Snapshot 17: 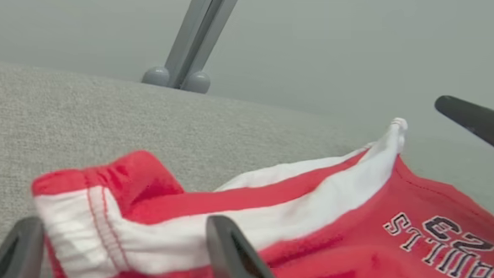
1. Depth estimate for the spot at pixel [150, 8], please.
55.9 cm
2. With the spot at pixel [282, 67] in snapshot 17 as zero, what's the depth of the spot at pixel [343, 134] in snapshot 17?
-31.7 cm
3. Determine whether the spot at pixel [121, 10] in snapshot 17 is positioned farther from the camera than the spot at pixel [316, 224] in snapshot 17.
Yes
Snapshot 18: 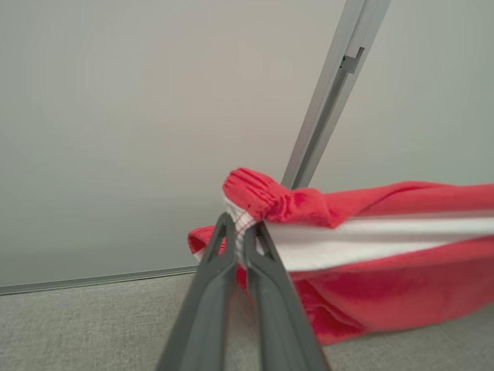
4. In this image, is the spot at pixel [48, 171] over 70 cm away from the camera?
No
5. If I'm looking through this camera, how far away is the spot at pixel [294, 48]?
35.7 cm
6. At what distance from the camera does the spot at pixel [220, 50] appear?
33.4 cm
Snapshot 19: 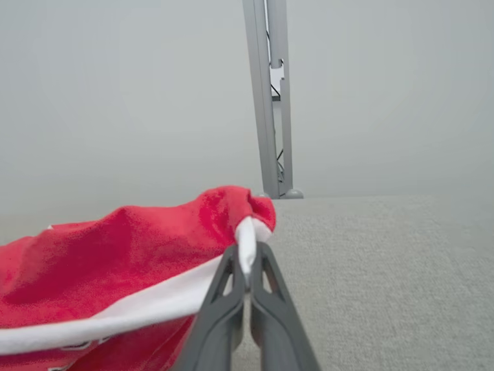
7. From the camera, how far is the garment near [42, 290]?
11.7 cm
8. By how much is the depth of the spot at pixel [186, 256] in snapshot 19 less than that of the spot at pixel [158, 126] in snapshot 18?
24.8 cm
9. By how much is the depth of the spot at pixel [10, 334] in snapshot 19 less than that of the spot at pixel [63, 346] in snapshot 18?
4.4 cm
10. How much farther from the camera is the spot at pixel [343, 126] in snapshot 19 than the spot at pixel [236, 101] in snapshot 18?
27.0 cm
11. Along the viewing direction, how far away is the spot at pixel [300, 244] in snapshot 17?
17.5 cm
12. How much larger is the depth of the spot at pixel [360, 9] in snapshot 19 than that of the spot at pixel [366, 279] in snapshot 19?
31.7 cm
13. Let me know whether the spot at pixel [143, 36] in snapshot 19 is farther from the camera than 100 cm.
No
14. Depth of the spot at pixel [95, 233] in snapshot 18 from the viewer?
41.8 cm
